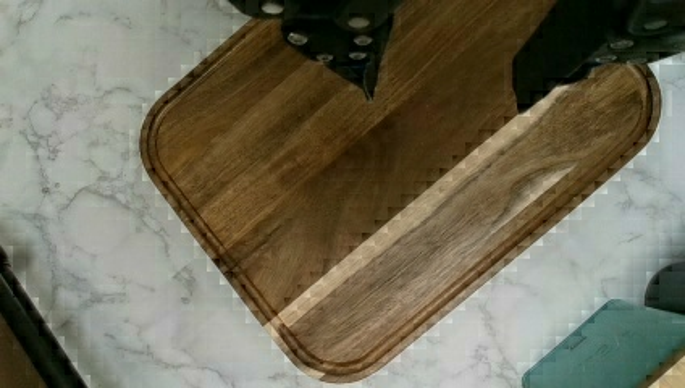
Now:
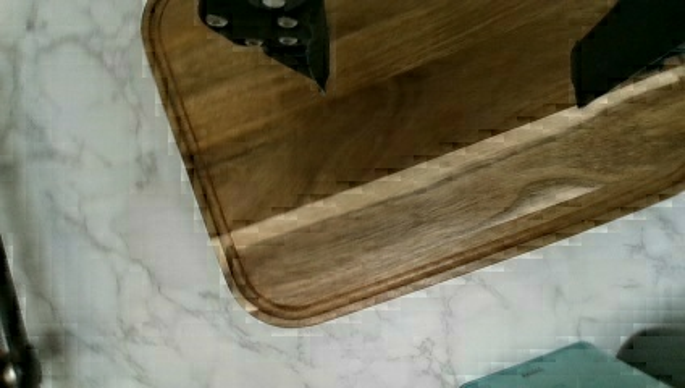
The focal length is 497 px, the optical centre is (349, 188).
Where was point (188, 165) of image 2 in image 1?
[222, 268]
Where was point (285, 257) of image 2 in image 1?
[331, 318]
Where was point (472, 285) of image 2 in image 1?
[500, 285]
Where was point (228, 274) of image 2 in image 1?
[288, 351]
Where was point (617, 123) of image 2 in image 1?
[571, 106]
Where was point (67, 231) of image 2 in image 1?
[135, 361]
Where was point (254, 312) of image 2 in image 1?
[323, 378]
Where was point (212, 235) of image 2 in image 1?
[262, 321]
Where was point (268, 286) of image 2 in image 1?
[327, 350]
